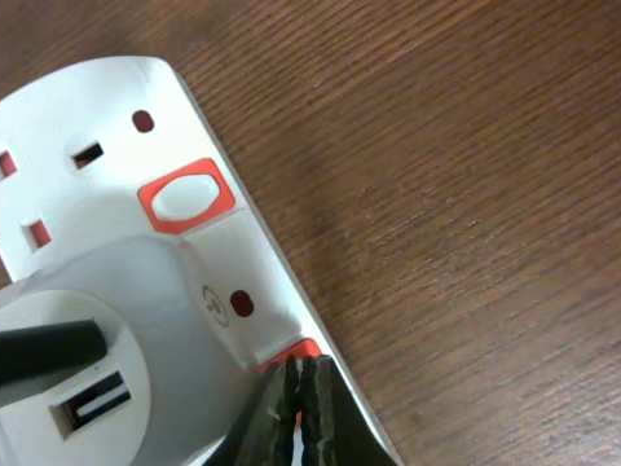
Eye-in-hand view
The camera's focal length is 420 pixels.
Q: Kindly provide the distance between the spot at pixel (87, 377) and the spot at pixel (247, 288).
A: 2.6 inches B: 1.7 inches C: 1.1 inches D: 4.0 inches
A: B: 1.7 inches
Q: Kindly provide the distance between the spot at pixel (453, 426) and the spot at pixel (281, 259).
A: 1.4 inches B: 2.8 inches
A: B: 2.8 inches
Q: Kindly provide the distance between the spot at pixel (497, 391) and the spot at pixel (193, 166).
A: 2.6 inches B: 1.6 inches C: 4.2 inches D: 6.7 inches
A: C: 4.2 inches
